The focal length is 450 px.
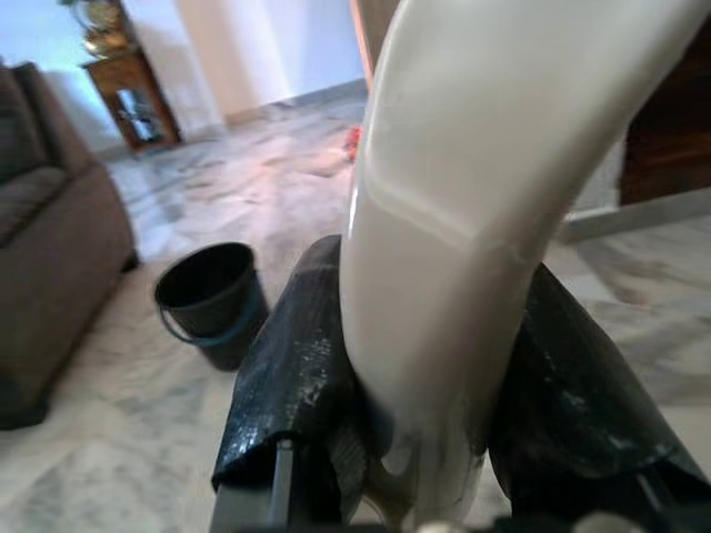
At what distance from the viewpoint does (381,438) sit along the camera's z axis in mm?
64

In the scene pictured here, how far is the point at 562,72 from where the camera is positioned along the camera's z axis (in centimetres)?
6.0

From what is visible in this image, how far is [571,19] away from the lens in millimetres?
58

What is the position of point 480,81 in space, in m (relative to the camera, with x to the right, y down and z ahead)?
(0.018, -0.026, 0.064)

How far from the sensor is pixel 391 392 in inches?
2.36

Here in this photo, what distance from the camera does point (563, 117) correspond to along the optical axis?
0.06 meters

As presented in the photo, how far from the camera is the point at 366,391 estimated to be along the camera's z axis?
0.202 ft

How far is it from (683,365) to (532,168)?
42.23 inches

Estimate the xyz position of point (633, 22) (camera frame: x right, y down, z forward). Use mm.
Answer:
(35, -30, 56)

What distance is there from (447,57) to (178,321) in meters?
1.10

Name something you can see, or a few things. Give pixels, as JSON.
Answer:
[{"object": "cream handle", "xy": [468, 221]}]

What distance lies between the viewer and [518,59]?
0.201 feet

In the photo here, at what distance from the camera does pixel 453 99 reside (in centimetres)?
6.6

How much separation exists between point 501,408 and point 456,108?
4.4cm

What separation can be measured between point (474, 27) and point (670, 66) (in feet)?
0.09
